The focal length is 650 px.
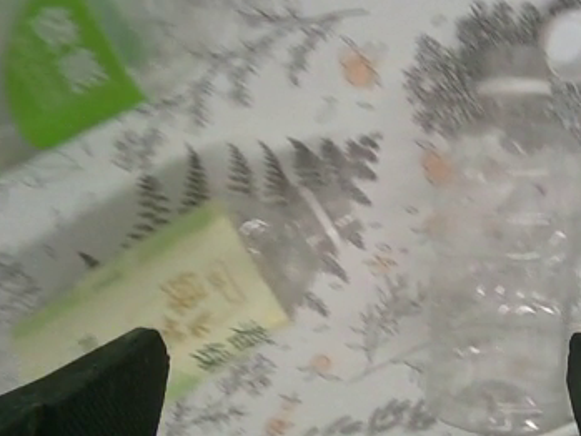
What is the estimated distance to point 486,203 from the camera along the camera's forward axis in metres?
0.30

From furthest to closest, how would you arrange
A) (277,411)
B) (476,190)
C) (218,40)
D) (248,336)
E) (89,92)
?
(277,411), (476,190), (218,40), (248,336), (89,92)

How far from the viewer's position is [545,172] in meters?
0.30

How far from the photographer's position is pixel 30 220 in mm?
289

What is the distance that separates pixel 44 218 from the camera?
29.0 centimetres

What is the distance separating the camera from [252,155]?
0.949ft

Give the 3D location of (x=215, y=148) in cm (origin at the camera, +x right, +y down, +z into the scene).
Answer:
(-3.1, -2.9, 28.7)

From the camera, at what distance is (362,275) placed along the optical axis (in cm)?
31.0

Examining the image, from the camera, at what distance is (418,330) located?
32.1 centimetres

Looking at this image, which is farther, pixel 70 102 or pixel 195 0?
pixel 195 0

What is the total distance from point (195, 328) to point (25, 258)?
9.3 cm

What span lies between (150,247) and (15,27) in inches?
3.57

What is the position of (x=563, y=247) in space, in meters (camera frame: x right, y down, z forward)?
(0.137, 0.014, 0.315)

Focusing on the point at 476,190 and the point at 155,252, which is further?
the point at 476,190

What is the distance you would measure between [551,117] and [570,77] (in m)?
0.02

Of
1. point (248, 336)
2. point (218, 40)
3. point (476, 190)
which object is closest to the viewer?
point (248, 336)

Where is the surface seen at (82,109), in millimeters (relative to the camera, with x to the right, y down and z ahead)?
(-68, -36, 226)

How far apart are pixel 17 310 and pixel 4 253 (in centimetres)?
2.7

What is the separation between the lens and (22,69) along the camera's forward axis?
0.22 m

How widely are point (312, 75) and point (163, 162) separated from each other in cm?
7.3

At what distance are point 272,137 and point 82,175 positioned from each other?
0.08 m

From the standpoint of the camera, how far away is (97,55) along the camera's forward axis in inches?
8.63

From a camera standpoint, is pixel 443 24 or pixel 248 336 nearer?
pixel 248 336
